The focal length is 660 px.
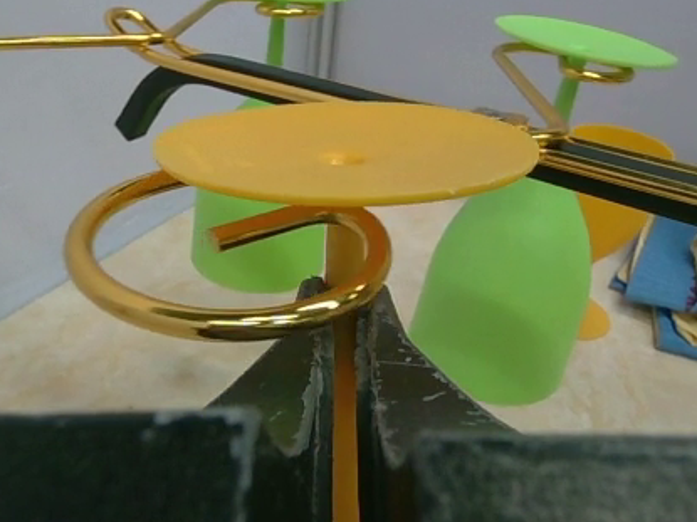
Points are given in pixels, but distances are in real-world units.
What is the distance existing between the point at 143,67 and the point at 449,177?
560 millimetres

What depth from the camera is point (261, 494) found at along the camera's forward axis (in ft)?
0.137

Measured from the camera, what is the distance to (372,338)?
10.8 cm

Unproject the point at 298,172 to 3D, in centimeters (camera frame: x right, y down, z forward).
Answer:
(-0.9, -1.6, 11.4)

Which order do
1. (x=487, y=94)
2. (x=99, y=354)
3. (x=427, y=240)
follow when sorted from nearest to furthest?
(x=99, y=354) < (x=427, y=240) < (x=487, y=94)

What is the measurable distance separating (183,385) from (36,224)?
20.5 centimetres

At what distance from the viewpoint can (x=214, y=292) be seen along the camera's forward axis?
57.4 centimetres

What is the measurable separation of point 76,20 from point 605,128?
447 mm

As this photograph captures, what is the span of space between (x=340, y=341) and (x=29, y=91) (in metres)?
0.488

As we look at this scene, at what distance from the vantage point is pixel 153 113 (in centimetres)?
25.7

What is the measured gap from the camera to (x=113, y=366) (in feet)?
1.591

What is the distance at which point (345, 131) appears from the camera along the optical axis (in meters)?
0.133

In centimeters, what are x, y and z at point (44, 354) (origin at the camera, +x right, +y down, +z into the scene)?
(-22.5, 6.9, 48.8)

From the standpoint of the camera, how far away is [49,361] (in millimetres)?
482

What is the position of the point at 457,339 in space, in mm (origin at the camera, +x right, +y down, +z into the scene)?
(50, 36, 306)

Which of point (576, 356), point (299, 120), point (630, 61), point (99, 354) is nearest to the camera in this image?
point (299, 120)

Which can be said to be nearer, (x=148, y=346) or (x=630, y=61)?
(x=630, y=61)

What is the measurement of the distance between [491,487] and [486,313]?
0.879ft

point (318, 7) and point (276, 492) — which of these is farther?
point (318, 7)

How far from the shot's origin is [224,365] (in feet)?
1.636

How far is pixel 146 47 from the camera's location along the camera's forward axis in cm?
23.6

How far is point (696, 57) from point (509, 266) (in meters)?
0.538

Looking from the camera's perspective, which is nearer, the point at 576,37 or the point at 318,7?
the point at 576,37
